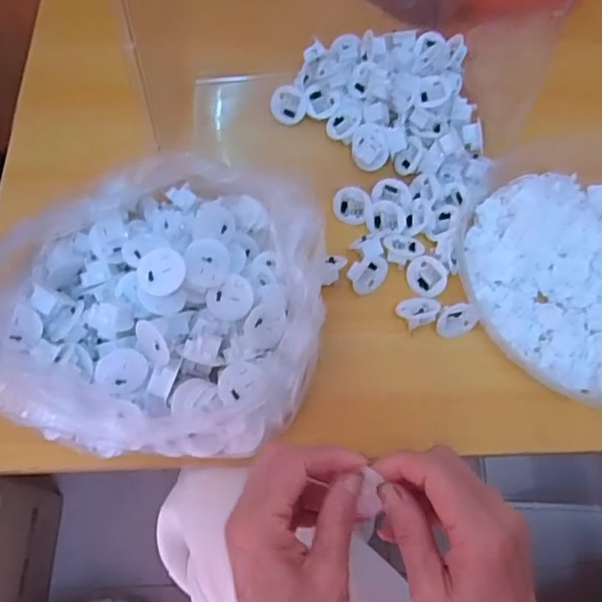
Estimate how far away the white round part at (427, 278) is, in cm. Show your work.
Endpoints: (426, 254), (426, 297)
Real size: about 3.4 cm
Size in pixels = 297 - 254 = 43 px
Focal length: about 570 px
Depth = focal length * real size / size in pixels = 570 * 3.4 / 43 = 45.1 cm
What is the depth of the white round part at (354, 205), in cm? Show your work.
Endpoints: (352, 186), (352, 225)
Real size: about 3.3 cm
Size in pixels = 225 - 186 = 39 px
Depth = focal length * real size / size in pixels = 570 * 3.3 / 39 = 48.2 cm
